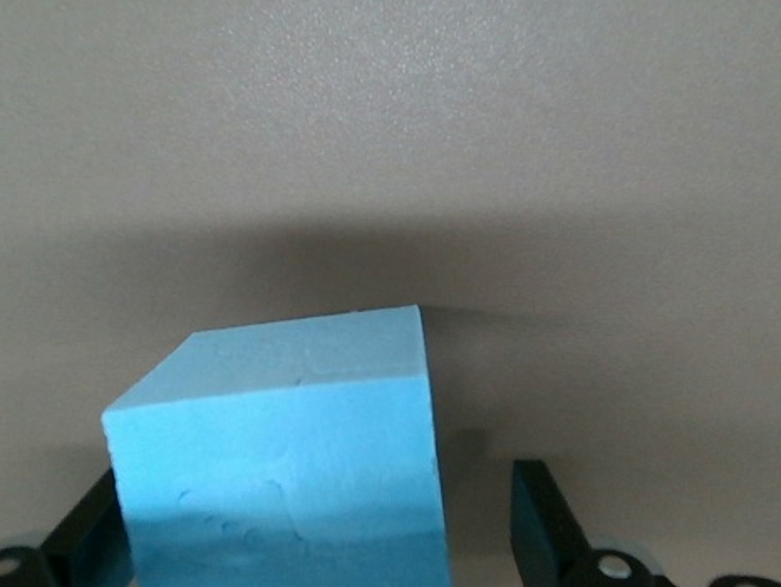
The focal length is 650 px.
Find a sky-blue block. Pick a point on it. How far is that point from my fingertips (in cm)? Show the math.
Where the fingertips would meet: at (333, 476), depth ≈ 16.4 cm
Sky-blue block: at (274, 448), depth ≈ 12.0 cm
Forward = object depth - fingertip depth = 12.0 - 16.4 = -4.4 cm
Right of the fingertips ≈ -0.8 cm
Down from the fingertips ≈ -2.2 cm
Distance = √(forward² + right² + down²) = √((-4.4)² + (-0.8)² + (-2.2)²) = 5.0 cm
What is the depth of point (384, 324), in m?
0.157
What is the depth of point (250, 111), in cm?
17.0
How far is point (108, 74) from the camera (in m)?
0.169
